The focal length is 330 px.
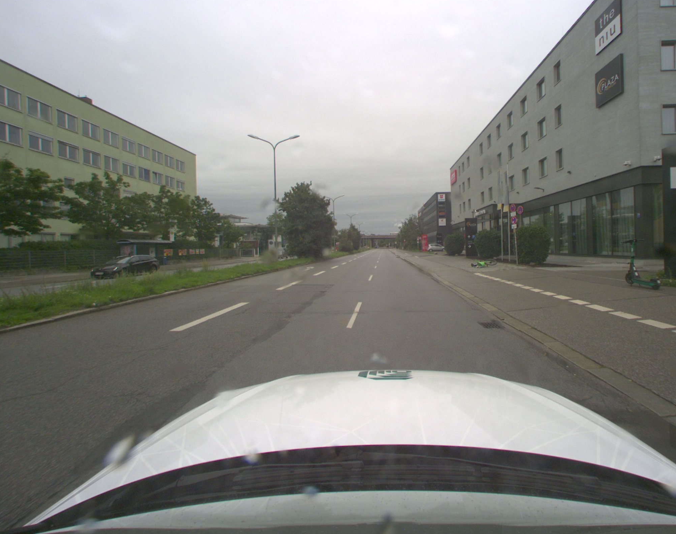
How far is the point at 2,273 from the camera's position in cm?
2422

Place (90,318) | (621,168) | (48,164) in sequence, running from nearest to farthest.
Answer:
(90,318), (621,168), (48,164)

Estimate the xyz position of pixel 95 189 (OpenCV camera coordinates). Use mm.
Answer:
(-20753, -6761, 31139)

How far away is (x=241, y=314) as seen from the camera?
815 cm

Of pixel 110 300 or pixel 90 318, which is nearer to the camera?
pixel 90 318

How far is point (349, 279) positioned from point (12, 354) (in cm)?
1095

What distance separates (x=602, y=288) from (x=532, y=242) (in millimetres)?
10545

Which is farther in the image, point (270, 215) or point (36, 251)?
point (270, 215)

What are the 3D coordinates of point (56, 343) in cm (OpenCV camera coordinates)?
(-449, 120, 606)

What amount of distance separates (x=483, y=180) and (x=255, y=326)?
3947 cm

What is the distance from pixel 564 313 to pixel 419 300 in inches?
141

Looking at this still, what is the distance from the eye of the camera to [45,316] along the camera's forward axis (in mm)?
8092

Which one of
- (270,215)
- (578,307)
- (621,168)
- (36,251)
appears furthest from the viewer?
(270,215)

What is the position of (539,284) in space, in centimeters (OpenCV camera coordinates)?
(649, 57, 972)

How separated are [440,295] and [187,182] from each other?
6136cm

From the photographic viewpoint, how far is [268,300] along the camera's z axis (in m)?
9.82

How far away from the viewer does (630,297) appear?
6.50m

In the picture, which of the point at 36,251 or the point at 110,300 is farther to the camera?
the point at 36,251

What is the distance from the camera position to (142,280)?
12946mm

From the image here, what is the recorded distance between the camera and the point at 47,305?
28.7 feet

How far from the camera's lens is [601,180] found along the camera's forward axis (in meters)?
17.0

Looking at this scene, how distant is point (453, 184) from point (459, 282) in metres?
48.9

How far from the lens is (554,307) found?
6.59m
